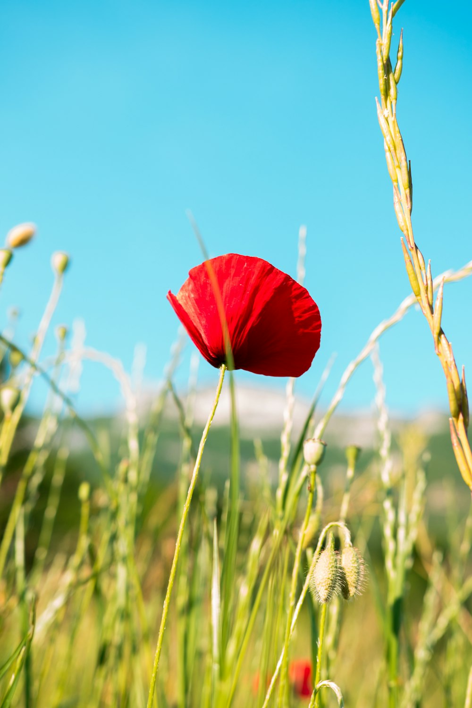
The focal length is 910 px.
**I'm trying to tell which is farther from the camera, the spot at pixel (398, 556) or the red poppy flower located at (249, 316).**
The spot at pixel (398, 556)

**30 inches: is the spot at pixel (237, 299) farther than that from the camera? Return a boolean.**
False

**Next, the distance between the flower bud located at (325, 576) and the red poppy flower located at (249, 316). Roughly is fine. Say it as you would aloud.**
Four inches

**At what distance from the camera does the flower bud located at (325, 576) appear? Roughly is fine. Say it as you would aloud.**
Thirteen inches

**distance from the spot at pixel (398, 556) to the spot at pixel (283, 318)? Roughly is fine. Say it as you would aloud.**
Seven inches

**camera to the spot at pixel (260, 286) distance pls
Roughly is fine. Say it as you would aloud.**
Fourteen inches

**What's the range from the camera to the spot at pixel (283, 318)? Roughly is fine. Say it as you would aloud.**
Fourteen inches

